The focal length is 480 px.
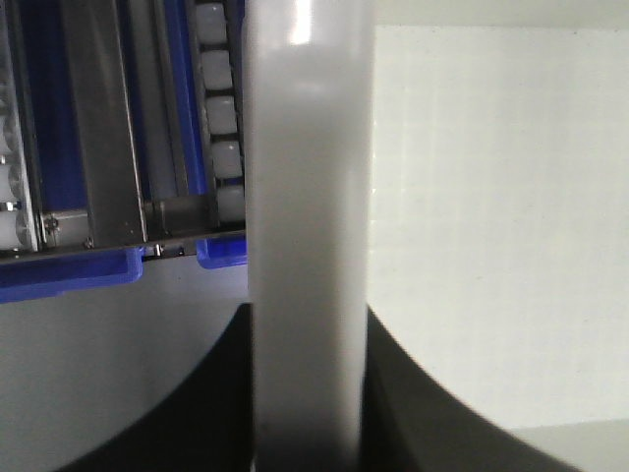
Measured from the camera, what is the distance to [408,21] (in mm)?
273

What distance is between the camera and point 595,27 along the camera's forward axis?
0.287 meters

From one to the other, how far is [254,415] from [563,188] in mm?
279

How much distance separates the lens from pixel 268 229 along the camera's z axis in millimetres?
72

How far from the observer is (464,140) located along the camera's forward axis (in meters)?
0.291

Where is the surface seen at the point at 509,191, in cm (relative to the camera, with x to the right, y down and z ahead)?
(12.5, -1.5, 29.6)

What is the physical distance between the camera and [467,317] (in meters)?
0.301

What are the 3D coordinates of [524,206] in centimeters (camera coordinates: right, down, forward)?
(13.4, -0.6, 29.8)

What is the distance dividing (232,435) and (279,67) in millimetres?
53

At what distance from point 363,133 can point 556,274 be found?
0.284 metres

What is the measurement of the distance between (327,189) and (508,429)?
30.7 centimetres

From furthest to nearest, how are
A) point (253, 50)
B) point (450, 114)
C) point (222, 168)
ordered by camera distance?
point (222, 168)
point (450, 114)
point (253, 50)

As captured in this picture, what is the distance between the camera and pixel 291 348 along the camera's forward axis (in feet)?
0.252

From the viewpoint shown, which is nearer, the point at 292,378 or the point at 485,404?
the point at 292,378

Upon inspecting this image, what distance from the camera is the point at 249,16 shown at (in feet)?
0.219

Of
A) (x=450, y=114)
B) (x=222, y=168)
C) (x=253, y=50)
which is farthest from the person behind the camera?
(x=222, y=168)

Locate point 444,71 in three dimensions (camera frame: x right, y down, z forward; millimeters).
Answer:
(82, -84, 284)

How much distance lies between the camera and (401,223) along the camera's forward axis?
0.290 meters

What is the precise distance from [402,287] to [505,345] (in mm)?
77

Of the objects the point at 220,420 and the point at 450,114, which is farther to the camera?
the point at 450,114

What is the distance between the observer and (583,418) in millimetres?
316

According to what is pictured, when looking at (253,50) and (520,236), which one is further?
(520,236)
